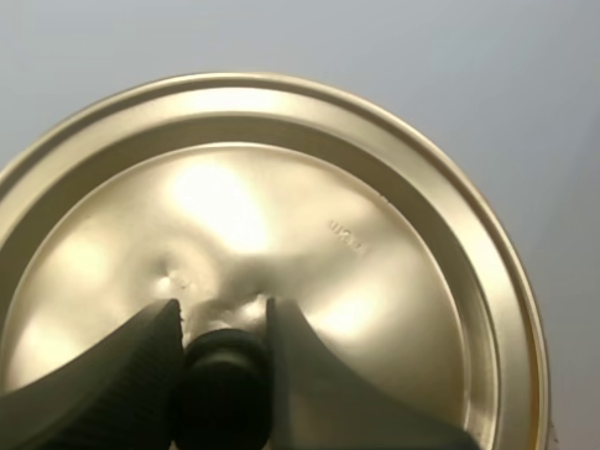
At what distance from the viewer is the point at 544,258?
0.51m

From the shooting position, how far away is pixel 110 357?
0.09 meters

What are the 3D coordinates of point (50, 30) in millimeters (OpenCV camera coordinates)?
(-179, -140, 331)

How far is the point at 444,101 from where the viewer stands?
426 mm

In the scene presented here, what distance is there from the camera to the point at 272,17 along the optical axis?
365 millimetres

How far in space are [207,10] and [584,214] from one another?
428 millimetres

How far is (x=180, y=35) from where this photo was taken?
35.2 cm

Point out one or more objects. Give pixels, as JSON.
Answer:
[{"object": "gold lid", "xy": [249, 212]}]

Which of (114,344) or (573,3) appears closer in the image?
(114,344)

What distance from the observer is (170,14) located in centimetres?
34.8

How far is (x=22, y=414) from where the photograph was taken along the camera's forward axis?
0.07 metres

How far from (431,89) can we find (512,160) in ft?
0.38

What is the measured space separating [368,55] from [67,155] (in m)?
0.31

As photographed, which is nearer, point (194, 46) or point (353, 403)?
point (353, 403)

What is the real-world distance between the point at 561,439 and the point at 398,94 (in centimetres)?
48.4

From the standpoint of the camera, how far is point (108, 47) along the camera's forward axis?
1.133 ft

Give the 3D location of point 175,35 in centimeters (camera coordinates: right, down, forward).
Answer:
(-9.4, -14.2, 35.1)

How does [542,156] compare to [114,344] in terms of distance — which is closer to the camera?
[114,344]
